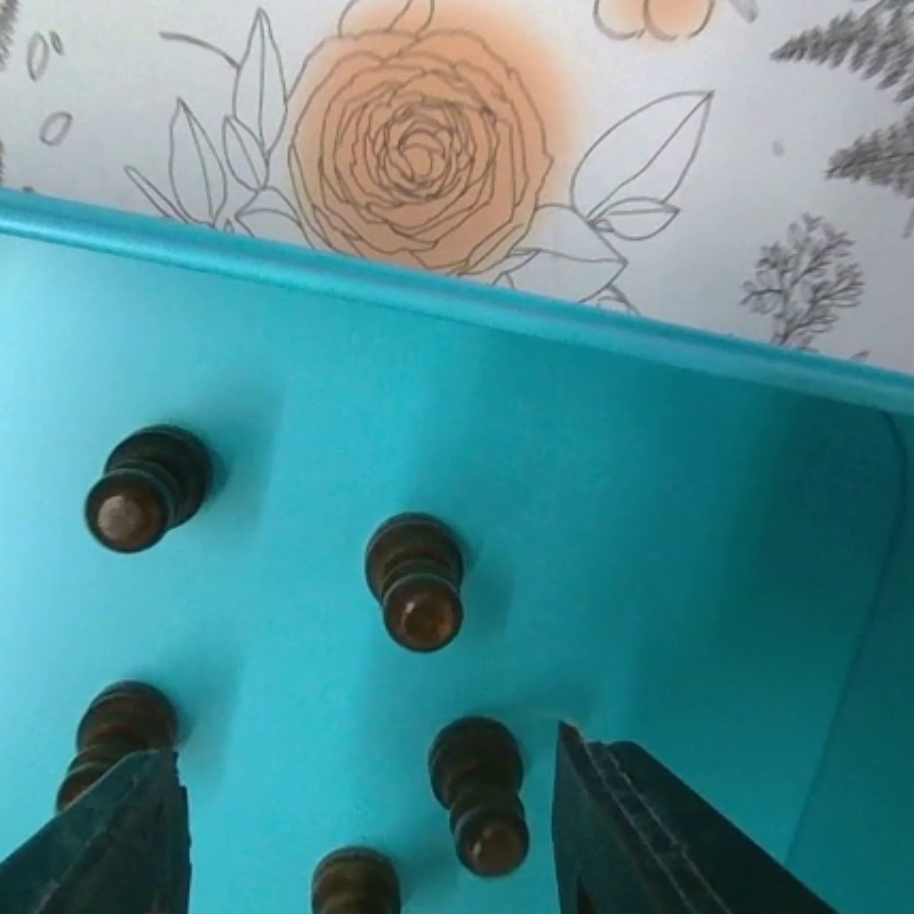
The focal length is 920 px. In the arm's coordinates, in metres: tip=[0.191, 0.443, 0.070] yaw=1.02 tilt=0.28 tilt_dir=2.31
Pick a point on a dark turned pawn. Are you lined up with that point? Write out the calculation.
Dark turned pawn: pixel (478, 770)
Spot straight below the gripper: (367, 623)
Offset right in the image ≈ 0.017 m
Offset up in the image ≈ -0.021 m
Image right, in the arm's axes = (cos(yaw), sin(yaw)) = (cos(1.02), sin(1.02)) = (0.523, 0.852)
Image up, in the arm's axes = (-sin(yaw), cos(yaw)) = (-0.852, 0.523)
Move = offset right × image right + offset up × image up = 0.017 × (0.523, 0.852) + (-0.021) × (-0.852, 0.523) = (0.027, 0.004) m
New position = tip + move = (0.191, 0.443) + (0.027, 0.004) = (0.218, 0.447) m
Distance to move = √(0.027² + 0.004²) = 0.027 m
Lined up (within 0.02 m)? 0.027 ≥ 0.02, so no
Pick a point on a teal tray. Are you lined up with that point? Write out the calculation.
Teal tray: pixel (842, 578)
Spot straight below the gripper: (367, 623)
Offset right in the image ≈ 0.079 m
Offset up in the image ≈ 0.005 m
Image right, in the arm's axes = (cos(yaw), sin(yaw)) = (cos(1.02), sin(1.02)) = (0.523, 0.852)
Image up, in the arm's axes = (-sin(yaw), cos(yaw)) = (-0.852, 0.523)
Move = offset right × image right + offset up × image up = 0.079 × (0.523, 0.852) + 0.005 × (-0.852, 0.523) = (0.037, 0.070) m
New position = tip + move = (0.191, 0.443) + (0.037, 0.070) = (0.228, 0.513) m
Distance to move = √(0.037² + 0.070²) = 0.079 m
Lined up (within 0.02 m)? 0.079 ≥ 0.02, so no
